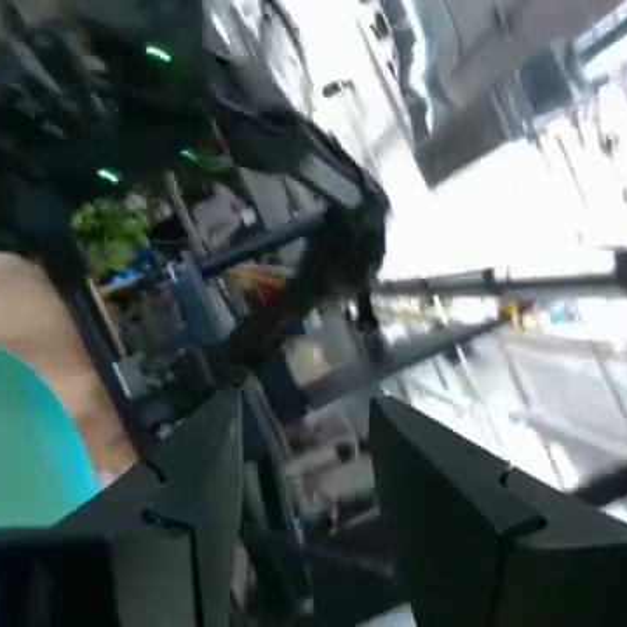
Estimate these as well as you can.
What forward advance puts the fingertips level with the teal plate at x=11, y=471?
28.1 cm

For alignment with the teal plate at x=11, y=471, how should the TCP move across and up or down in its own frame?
21.1 cm to the left; 21.0 cm down

